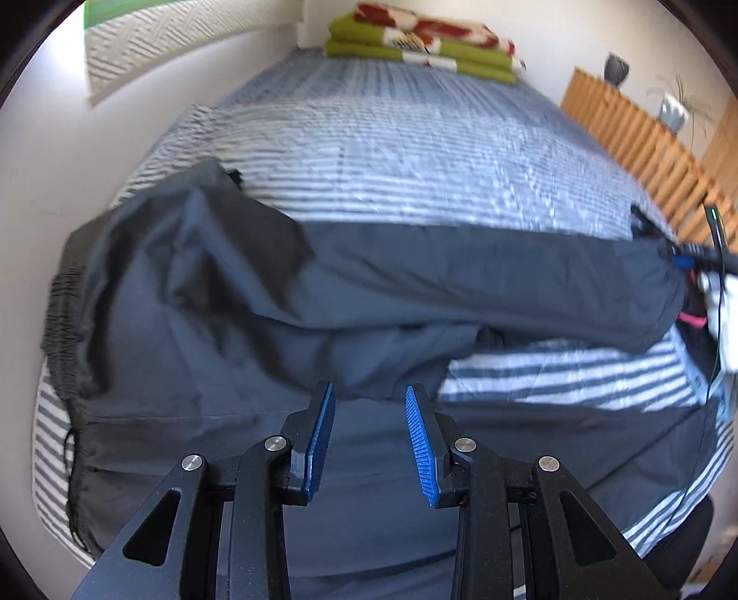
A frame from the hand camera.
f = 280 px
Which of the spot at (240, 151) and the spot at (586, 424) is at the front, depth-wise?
Going with the spot at (586, 424).

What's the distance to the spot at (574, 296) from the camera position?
11.4 inches.

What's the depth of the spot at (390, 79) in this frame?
Its depth is about 27.3 inches.

